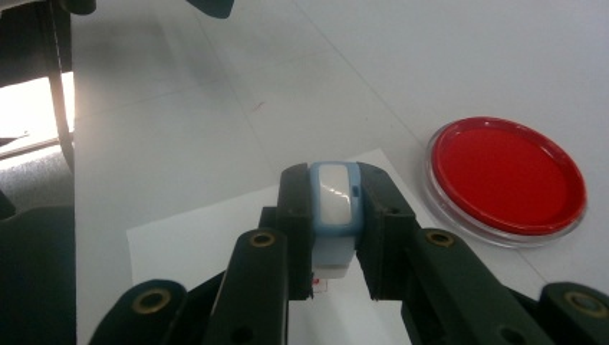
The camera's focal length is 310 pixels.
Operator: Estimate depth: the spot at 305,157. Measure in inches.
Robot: Approx. 7.5 inches
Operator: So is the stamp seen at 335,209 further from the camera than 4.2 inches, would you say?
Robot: No
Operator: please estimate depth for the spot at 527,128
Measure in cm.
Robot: Approx. 17.9 centimeters
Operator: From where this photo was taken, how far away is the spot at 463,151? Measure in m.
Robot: Approx. 0.175 meters
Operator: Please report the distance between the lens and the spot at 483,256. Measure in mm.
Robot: Approx. 152 millimeters
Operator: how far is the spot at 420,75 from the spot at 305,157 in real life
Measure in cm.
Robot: Approx. 11.8 centimeters
